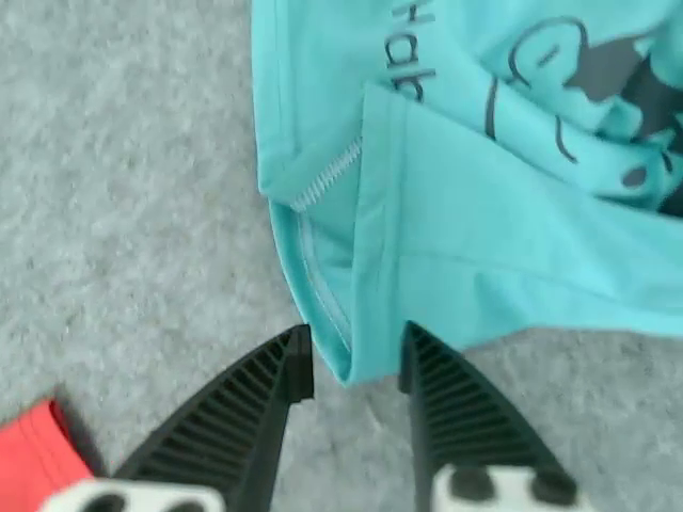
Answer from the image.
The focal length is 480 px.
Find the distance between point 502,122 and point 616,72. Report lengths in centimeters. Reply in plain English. It's about 4 centimeters.
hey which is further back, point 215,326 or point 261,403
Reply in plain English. Point 215,326 is deeper.
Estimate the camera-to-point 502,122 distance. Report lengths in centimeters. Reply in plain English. Around 18 centimeters.
